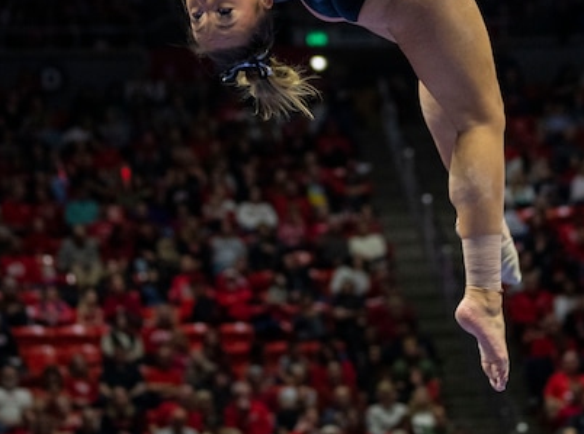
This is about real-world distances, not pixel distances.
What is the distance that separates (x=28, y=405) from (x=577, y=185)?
6.54m

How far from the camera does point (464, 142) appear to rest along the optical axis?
5.52 metres

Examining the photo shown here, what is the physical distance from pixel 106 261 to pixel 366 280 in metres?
2.51

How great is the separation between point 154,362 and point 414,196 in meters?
5.45

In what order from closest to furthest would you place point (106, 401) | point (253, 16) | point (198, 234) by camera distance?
point (253, 16), point (106, 401), point (198, 234)

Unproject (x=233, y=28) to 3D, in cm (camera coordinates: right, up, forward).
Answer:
(-19, 60, 494)

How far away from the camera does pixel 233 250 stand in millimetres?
15089

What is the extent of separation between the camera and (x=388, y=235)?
57.0 feet

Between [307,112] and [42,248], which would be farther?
[42,248]

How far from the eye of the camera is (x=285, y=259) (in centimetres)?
1507

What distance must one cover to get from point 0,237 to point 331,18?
10339mm

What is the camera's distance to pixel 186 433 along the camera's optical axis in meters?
12.5

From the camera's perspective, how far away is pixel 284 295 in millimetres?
14631

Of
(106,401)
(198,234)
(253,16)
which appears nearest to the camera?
(253,16)

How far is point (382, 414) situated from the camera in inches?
512

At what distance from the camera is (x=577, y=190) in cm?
1650

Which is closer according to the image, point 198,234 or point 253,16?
point 253,16

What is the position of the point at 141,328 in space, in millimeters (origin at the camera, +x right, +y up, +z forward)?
(-1330, -988, 13906)

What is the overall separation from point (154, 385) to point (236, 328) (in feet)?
4.20

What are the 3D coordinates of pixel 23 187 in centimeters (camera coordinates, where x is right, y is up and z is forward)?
(-279, 30, 1633)

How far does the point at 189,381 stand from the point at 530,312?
3.52m

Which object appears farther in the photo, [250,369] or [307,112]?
[250,369]

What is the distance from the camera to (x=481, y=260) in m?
5.49
